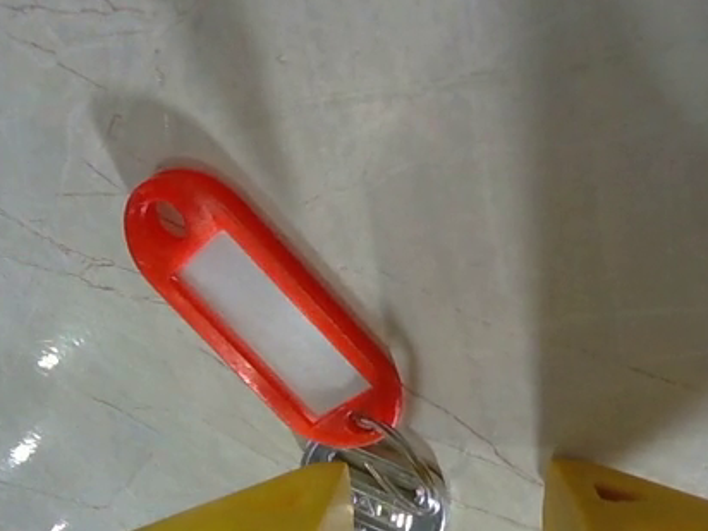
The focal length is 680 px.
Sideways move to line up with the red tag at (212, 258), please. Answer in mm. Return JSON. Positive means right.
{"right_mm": -33}
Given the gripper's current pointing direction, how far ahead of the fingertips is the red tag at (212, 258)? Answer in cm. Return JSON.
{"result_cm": 1.7}
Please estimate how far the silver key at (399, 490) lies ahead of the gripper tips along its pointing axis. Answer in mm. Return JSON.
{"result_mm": 10}
